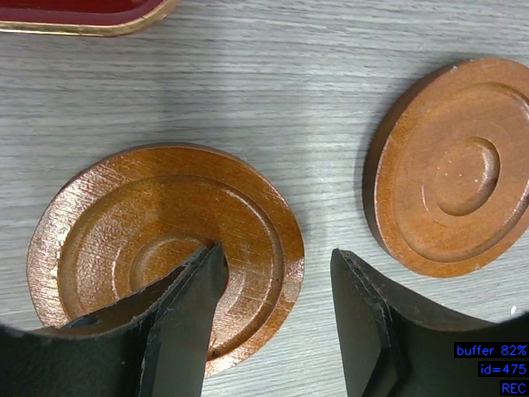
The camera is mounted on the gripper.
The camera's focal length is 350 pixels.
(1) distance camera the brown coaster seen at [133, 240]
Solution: 14cm
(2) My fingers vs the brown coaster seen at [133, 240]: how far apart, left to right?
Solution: 6cm to the left
